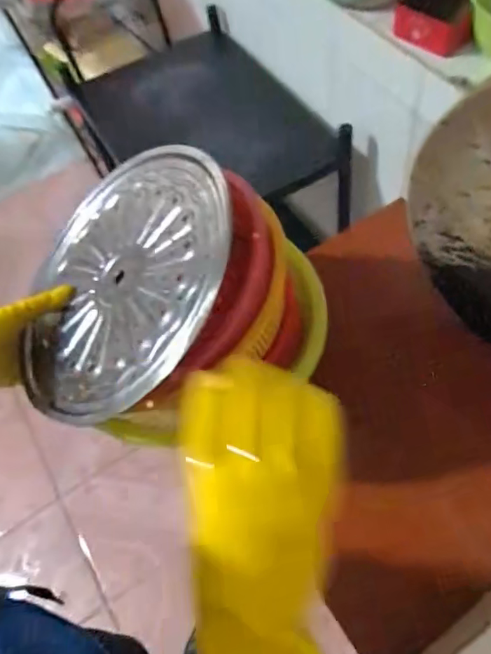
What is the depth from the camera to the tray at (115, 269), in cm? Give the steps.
Edge pixels: (203, 152), (51, 417)
Physical size parallel to the image plane ≈ 30.9 cm
Apparent size = √((203 - 51)² + (417 - 152)²) = 305 px
Focal length ≈ 510 px
Distance = focal length · physical size / apparent size = 510 · 30.9 / 305 = 51.7 cm
